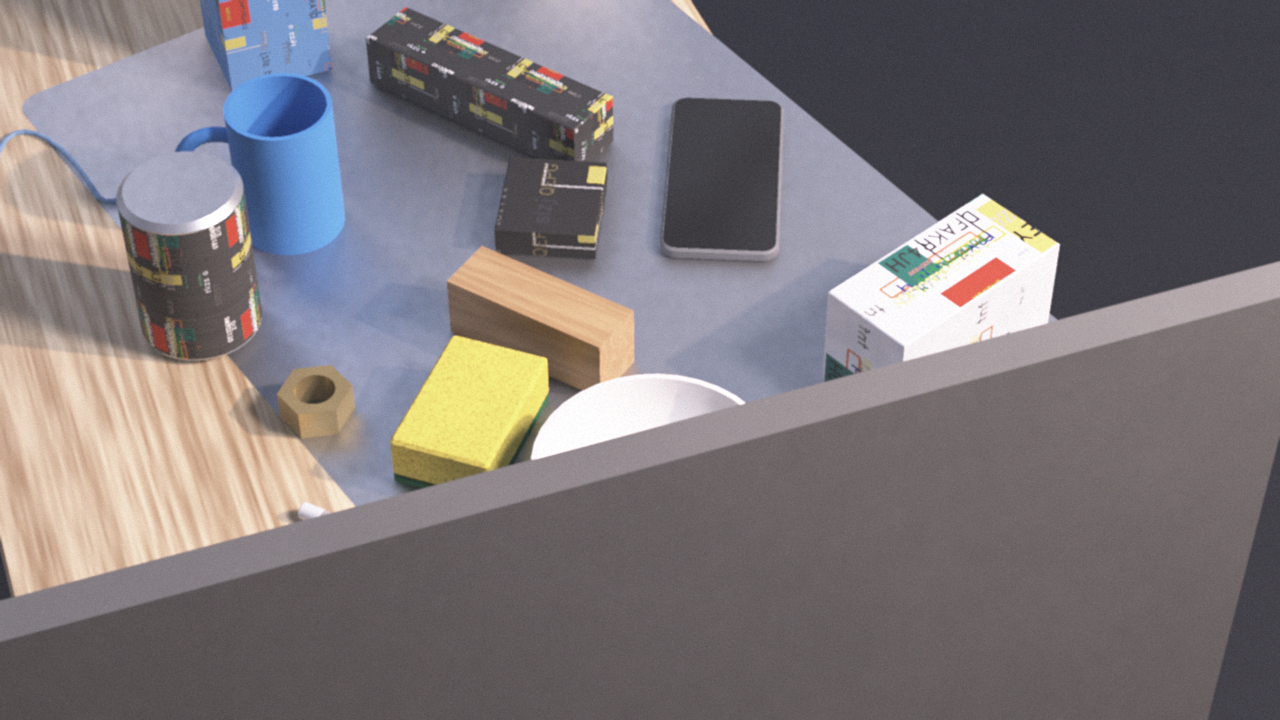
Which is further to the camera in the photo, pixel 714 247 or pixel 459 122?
pixel 459 122

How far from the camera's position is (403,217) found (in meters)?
1.60

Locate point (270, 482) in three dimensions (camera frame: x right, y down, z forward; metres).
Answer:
(-0.214, 0.071, 1.433)

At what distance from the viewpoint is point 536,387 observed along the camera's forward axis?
1.45 m

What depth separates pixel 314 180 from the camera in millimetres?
1540

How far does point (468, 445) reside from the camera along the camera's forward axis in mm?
1405

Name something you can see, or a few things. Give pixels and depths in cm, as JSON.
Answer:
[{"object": "box", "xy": [942, 291], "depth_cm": 143.5}]

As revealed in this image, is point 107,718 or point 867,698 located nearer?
point 107,718

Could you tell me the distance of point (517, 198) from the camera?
1.58 m

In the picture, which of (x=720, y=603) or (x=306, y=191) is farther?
(x=306, y=191)

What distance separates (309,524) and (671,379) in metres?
0.48

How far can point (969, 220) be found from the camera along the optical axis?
1.48 meters

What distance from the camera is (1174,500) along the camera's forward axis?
112.7 centimetres

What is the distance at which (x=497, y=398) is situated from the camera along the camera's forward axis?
143.2 cm

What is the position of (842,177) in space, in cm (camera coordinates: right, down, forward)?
(13.3, -12.0, 162.6)

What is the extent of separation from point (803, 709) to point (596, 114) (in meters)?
0.59

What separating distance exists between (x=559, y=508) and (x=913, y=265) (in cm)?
52.1

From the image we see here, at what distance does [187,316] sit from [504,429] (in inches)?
8.32
